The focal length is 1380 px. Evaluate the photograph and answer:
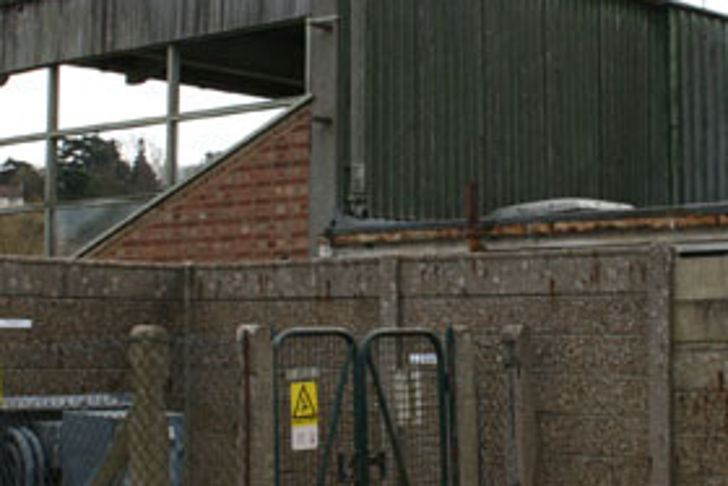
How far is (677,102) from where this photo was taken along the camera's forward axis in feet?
58.3

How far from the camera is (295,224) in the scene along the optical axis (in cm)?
1352

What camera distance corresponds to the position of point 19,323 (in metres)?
9.21

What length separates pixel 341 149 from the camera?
1336 cm

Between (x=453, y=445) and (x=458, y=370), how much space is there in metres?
0.46

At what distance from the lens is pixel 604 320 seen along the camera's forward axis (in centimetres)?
824

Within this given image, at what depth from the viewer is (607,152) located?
661 inches

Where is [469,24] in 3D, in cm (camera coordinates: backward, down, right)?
(-1491, -237, 114)

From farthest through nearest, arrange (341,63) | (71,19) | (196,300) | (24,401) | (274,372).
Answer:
(71,19), (341,63), (196,300), (24,401), (274,372)

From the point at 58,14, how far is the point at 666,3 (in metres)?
7.67

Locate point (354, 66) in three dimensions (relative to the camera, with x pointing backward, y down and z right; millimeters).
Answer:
(-13497, -1730, -88)

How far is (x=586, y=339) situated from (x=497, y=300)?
2.18ft

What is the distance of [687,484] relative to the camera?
7.87 m

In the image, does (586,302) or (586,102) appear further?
(586,102)

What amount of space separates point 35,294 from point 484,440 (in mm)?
3166

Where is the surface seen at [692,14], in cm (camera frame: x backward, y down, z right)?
(-1804, -301, 432)

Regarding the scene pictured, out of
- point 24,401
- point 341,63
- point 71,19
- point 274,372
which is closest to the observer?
point 274,372

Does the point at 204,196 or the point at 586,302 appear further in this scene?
the point at 204,196

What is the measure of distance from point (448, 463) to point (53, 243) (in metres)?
8.63

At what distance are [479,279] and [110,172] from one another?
7636 mm

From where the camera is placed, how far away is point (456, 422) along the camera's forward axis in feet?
27.5

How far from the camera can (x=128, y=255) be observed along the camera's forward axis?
1490 centimetres

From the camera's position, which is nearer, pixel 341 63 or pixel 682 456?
pixel 682 456
